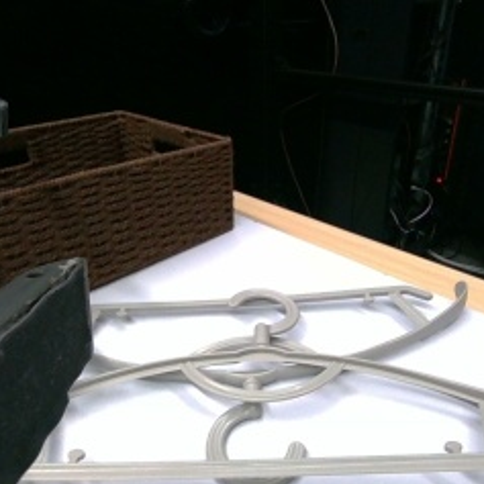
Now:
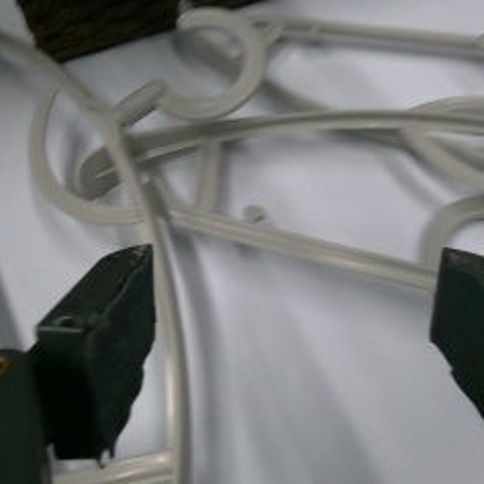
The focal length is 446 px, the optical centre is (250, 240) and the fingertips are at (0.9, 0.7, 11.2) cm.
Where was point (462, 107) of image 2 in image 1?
[223, 346]
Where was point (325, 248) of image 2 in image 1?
[135, 467]
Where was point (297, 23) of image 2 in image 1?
[108, 307]
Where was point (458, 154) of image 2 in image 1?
[222, 378]
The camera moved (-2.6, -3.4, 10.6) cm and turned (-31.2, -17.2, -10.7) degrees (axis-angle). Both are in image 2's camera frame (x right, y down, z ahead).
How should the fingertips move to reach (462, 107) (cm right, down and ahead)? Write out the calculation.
Same point in image 1: (223, 346)
Lens distortion: small
Without the rotation = (223, 346) rotated by (31.2, 17.2, 10.7) degrees = (366, 102)
Disparity in x = 366 − 462 = -96 px
Pixels from centre = 366 − 250 = 116 px
Depth = (focal length × move right − pixels from centre × move ahead) ÷ disparity = (446 × (-2.6) − 116 × 10.6) ÷ (-96) = (-1159.6 − 1229.6) ÷ (-96) = -2389.2 ÷ (-96) = 24.9 cm
Right of the camera = (x − centre x) × depth ÷ focal length = (462 − 250) × 24.9 ÷ 446 = 11.8 cm
Down from the camera = (y − centre y) × depth ÷ focal length = (107 − 240) × 24.9 ÷ 446 = -7.4 cm
Offset = (right, down, depth) − fingertips = (11.8, -7.4, 24.9) − (0.9, 0.7, 11.2) = (10.9, -8.1, 13.7) cm
Between the fingers? no
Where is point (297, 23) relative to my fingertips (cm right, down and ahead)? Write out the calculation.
Same point in image 1: (108, 307)
Lens distortion: small
Without the rotation = (108, 307) rotated by (31.2, 17.2, 10.7) degrees = (257, 40)
Disparity in x = 257 − 297 = -40 px
Pixels from centre = 257 − 250 = 7 px
Depth = (focal length × move right − pixels from centre × move ahead) ÷ disparity = (446 × (-2.6) − 7 × 10.6) ÷ (-40) = (-1159.6 − 74.2) ÷ (-40) = -1233.8 ÷ (-40) = 30.8 cm
Right of the camera = (x − centre x) × depth ÷ focal length = (297 − 250) × 30.8 ÷ 446 = 3.2 cm
Down from the camera = (y − centre y) × depth ÷ focal length = (23 − 240) × 30.8 ÷ 446 = -15.0 cm
Offset = (right, down, depth) − fingertips = (3.2, -15.0, 30.8) − (0.9, 0.7, 11.2) = (2.3, -15.7, 19.6) cm
Between the fingers? no
